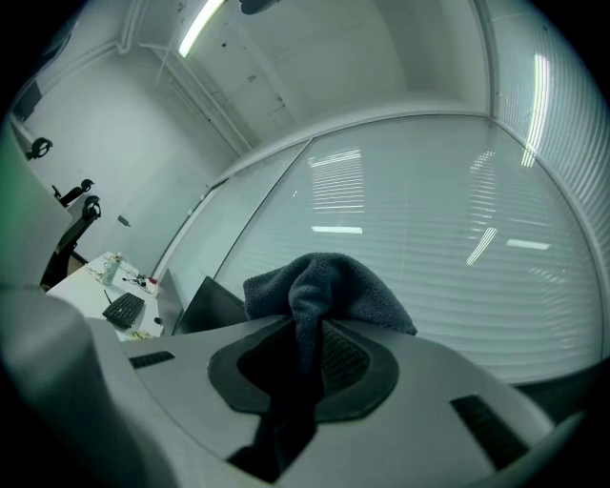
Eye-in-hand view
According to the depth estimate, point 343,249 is 0.360 meters from the camera.
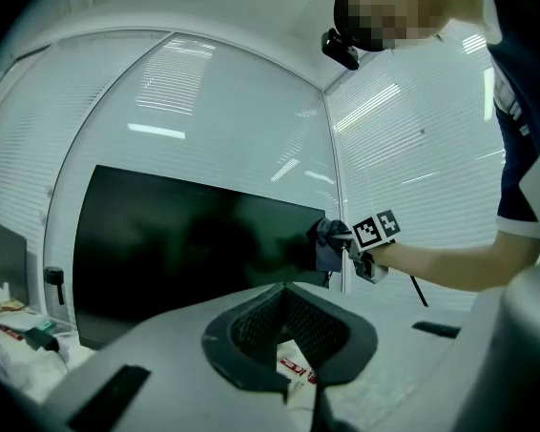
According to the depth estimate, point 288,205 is 0.393 meters from the camera.
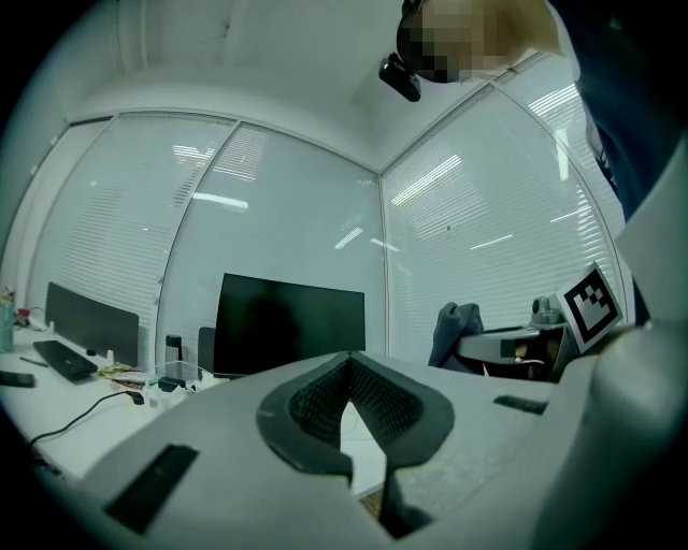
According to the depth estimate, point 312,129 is 1.114 meters from the camera.
